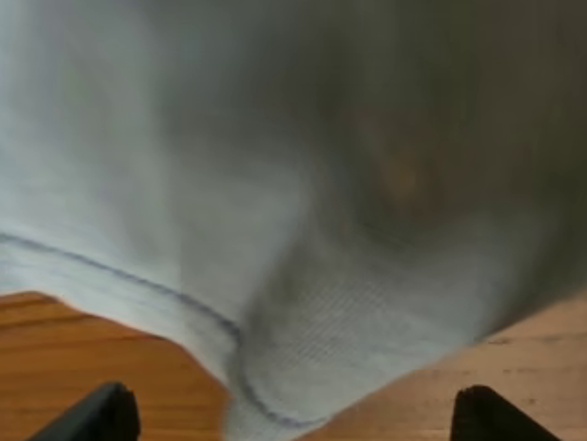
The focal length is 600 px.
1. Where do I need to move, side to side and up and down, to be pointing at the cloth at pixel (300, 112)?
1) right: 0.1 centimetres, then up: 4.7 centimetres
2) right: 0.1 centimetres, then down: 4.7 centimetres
1
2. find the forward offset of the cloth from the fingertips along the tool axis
1.1 centimetres
